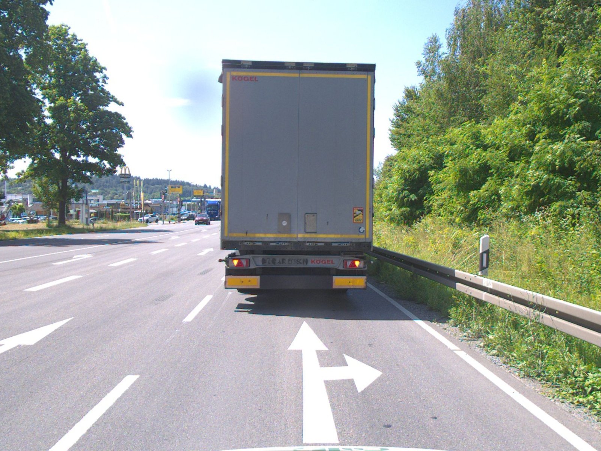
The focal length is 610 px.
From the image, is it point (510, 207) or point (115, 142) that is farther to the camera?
point (115, 142)

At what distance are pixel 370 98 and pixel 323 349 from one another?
4.51 metres

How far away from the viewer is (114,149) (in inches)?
2209

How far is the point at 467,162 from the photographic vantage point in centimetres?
2265

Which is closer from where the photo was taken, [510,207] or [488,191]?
[510,207]

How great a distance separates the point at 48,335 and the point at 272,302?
4.19m

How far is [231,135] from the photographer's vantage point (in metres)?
10.0

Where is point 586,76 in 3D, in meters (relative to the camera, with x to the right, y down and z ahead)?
(7.57, -3.74, 15.91)

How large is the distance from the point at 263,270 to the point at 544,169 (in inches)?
379

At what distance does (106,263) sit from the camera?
63.0 feet

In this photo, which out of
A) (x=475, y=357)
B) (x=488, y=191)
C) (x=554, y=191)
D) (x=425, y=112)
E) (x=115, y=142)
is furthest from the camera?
(x=115, y=142)

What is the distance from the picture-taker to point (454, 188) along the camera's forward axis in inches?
907

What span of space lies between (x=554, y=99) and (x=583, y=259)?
646 centimetres

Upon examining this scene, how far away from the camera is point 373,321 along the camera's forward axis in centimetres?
944

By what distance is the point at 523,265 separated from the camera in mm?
13785

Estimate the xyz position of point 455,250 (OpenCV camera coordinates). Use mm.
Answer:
(4875, 736, 19032)

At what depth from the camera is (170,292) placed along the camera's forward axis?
40.6ft

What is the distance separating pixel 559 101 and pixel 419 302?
26.3 feet

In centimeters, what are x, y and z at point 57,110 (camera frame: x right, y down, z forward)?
(-2186, -987, 5487)

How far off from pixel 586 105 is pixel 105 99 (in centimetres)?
4888

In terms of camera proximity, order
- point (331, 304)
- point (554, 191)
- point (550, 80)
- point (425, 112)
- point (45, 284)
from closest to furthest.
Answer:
point (331, 304) → point (45, 284) → point (554, 191) → point (550, 80) → point (425, 112)

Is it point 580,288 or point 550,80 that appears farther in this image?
point 550,80

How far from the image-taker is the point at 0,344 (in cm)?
739
